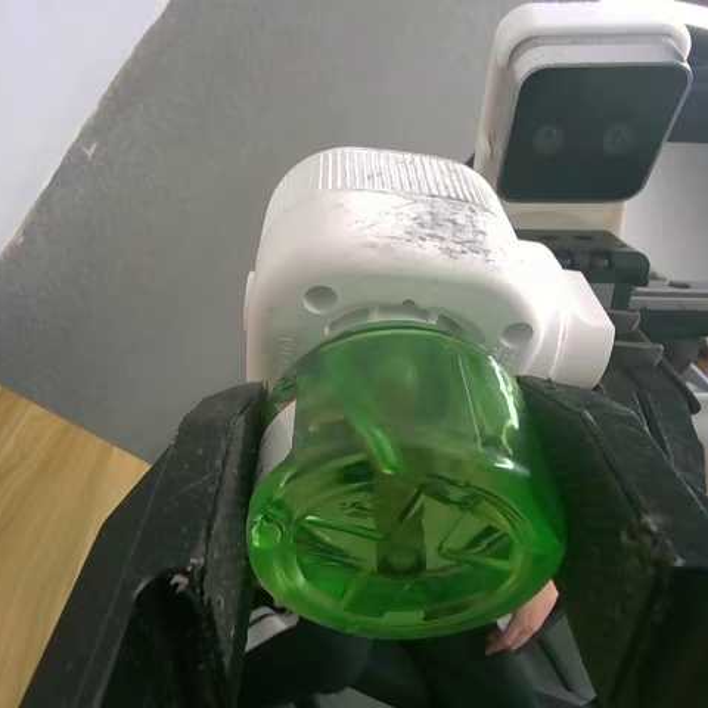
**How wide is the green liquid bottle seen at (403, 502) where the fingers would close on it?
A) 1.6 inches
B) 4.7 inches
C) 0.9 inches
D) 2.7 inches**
A

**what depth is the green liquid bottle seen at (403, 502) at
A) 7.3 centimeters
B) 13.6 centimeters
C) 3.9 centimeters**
A

